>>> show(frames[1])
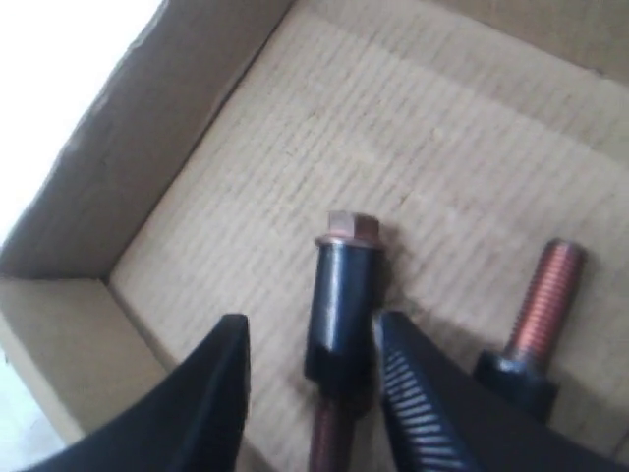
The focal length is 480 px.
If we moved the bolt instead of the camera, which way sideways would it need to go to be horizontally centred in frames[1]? Left.
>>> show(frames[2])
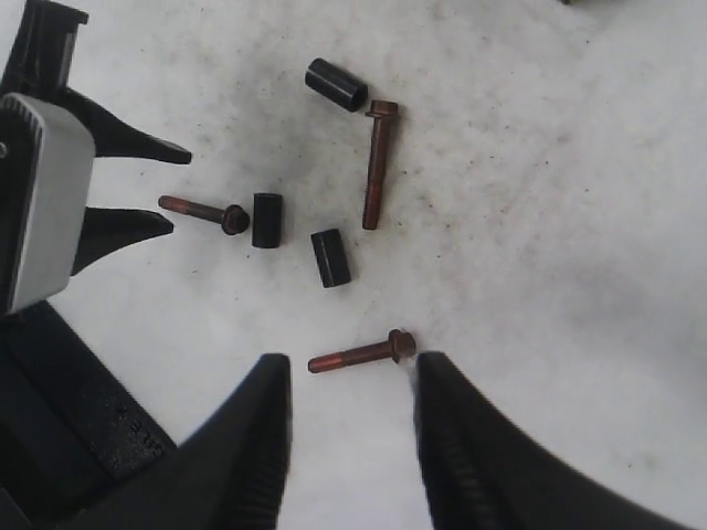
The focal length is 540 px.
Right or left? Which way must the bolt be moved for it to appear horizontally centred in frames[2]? Right.
